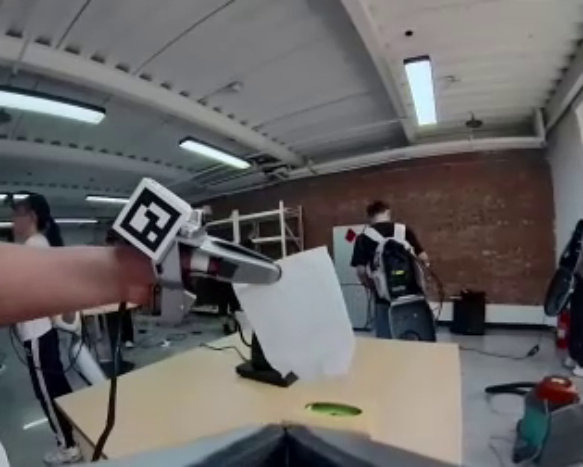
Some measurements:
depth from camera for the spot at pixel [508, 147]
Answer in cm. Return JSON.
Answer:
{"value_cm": 327.2}
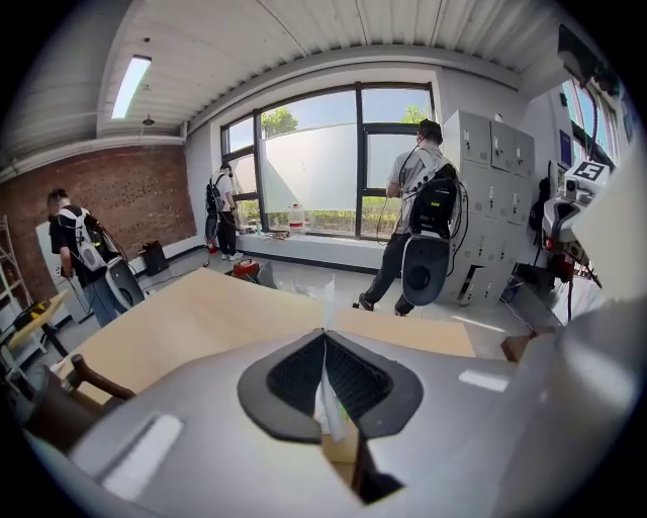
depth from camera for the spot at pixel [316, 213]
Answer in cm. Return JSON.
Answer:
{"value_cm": 231.6}
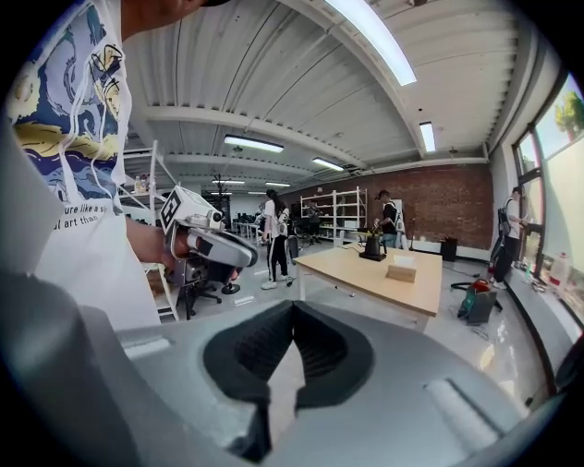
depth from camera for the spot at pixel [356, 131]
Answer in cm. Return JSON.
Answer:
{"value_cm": 240.1}
